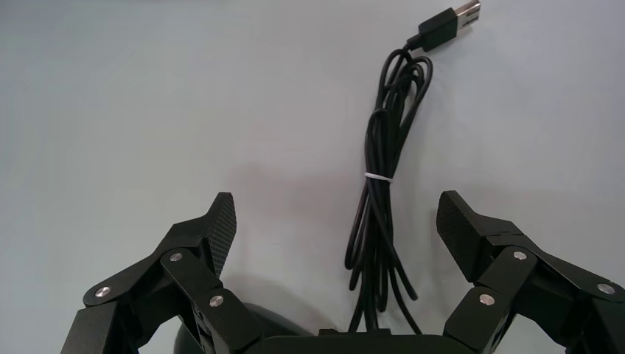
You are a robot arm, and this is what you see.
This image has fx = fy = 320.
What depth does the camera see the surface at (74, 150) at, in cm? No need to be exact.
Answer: 22 cm
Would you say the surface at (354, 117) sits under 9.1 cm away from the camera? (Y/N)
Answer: N
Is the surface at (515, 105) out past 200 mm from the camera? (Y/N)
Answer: N
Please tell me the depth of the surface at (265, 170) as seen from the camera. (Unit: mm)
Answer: 185 mm
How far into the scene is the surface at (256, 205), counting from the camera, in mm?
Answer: 184 mm
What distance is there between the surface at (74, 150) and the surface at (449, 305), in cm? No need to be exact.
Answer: 25 cm
